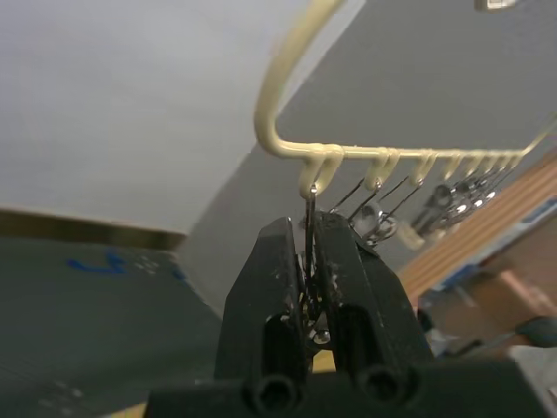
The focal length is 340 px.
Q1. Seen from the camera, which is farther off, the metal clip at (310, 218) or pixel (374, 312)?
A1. metal clip at (310, 218)

